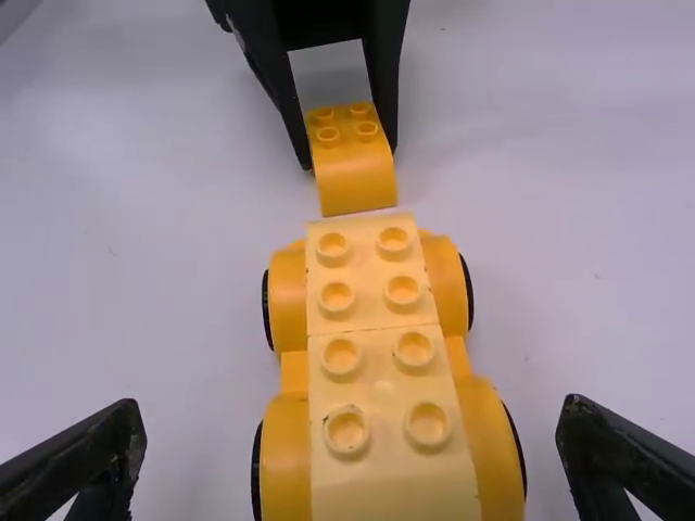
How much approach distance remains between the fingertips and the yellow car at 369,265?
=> 0.031 metres or so.
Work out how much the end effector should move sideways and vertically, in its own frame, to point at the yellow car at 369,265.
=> Go 0.005 metres right and 0.024 metres up.
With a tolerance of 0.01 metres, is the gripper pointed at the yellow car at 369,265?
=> No
